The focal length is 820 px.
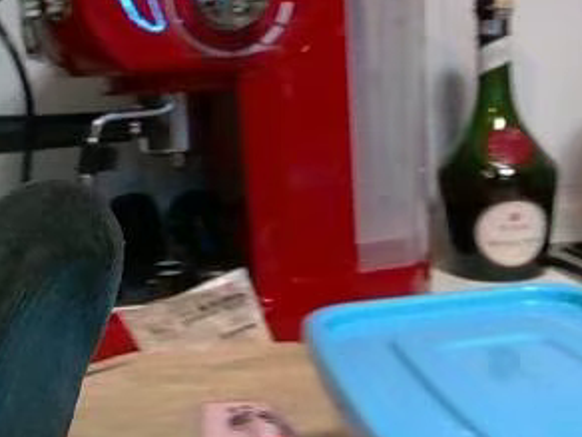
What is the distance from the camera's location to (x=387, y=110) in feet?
1.746

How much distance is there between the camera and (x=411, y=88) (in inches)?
21.46

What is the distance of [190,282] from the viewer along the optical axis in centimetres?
56.9

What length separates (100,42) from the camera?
0.481 metres

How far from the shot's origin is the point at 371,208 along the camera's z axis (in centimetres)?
53.4

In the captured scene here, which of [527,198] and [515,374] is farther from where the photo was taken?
[527,198]

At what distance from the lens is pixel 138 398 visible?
453mm

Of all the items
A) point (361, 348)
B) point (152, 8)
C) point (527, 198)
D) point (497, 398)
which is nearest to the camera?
point (497, 398)

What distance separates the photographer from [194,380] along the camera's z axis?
469mm

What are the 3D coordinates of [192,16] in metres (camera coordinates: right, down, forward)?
(-0.060, -0.122, 0.480)

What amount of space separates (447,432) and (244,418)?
4.34 inches

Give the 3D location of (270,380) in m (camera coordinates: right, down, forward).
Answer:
(-0.012, 0.091, 0.470)

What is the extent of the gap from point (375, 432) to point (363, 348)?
0.079 meters

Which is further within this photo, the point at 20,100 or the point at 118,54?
the point at 20,100

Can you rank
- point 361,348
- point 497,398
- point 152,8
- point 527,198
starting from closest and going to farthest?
1. point 497,398
2. point 361,348
3. point 152,8
4. point 527,198

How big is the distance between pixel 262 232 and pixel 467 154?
0.774ft

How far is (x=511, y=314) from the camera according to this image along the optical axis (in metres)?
0.346

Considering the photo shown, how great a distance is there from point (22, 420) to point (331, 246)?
1.507ft

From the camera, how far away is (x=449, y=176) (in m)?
0.690

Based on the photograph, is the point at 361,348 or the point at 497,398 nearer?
the point at 497,398

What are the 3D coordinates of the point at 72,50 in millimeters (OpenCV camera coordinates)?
(-138, -106, 502)

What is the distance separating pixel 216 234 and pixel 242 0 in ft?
0.639
